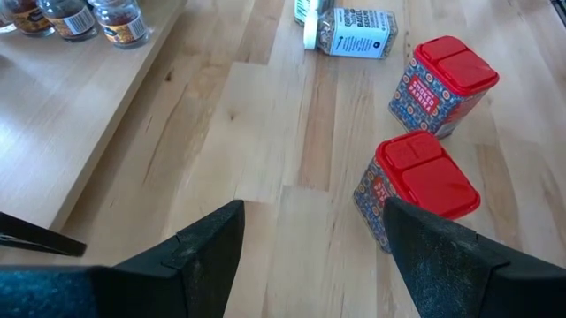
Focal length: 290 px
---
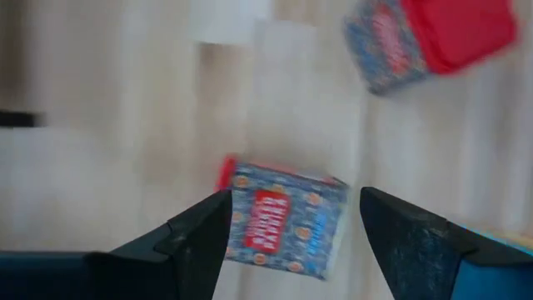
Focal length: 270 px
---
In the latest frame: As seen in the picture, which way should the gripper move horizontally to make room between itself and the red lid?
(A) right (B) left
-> B
